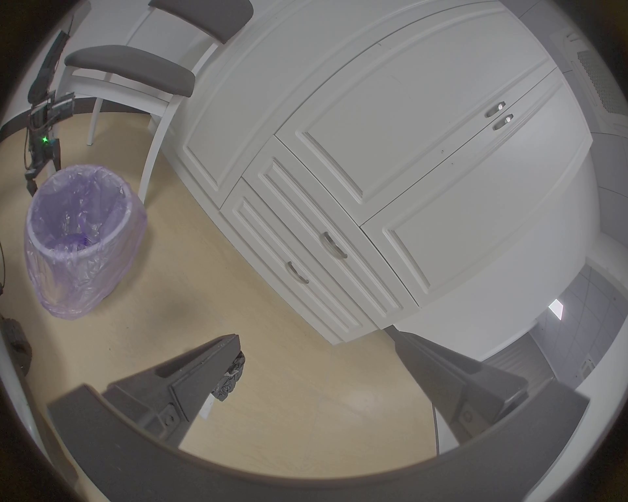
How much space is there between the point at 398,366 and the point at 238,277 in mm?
1366

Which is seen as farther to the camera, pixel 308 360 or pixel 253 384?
pixel 308 360

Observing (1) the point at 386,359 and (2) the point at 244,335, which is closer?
(2) the point at 244,335

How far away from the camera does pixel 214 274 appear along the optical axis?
0.54 m

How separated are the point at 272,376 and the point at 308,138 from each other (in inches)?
29.63

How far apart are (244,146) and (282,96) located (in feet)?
0.68

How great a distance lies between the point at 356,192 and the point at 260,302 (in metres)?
0.52

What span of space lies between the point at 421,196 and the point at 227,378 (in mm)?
655

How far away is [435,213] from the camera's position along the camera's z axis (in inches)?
17.13

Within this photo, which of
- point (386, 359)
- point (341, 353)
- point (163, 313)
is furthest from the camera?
point (386, 359)

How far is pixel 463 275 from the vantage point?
471 millimetres

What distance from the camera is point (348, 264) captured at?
0.56m

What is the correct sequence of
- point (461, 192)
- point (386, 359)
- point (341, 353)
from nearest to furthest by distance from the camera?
point (461, 192) → point (341, 353) → point (386, 359)

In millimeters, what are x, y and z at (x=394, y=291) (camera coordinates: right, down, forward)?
(283, 141, 556)

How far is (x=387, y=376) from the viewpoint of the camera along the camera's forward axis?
0.93m

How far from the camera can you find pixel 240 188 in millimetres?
564

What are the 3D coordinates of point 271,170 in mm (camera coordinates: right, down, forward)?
(-138, -261, 508)

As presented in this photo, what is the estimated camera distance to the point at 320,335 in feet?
2.47

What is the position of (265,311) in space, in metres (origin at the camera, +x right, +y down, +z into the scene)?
(-0.186, 0.230, 0.621)

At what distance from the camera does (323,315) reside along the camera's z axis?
685mm

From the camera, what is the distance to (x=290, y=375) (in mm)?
517

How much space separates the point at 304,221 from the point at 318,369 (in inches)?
23.35

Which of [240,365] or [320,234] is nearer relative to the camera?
[240,365]
